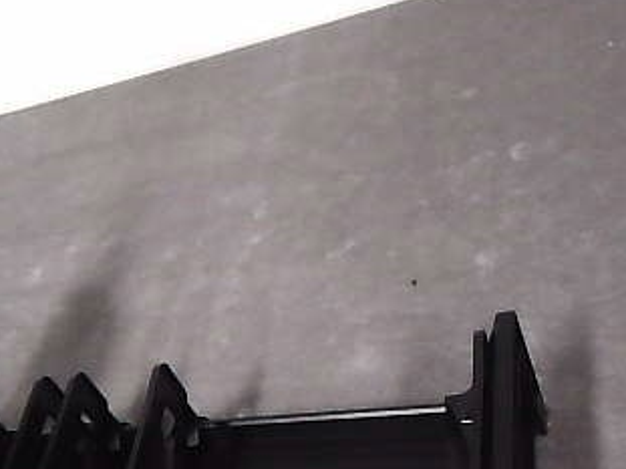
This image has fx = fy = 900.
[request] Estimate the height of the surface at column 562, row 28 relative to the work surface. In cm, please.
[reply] 0.0
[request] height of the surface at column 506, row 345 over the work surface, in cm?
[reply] 7.7
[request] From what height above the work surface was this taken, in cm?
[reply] 38.9
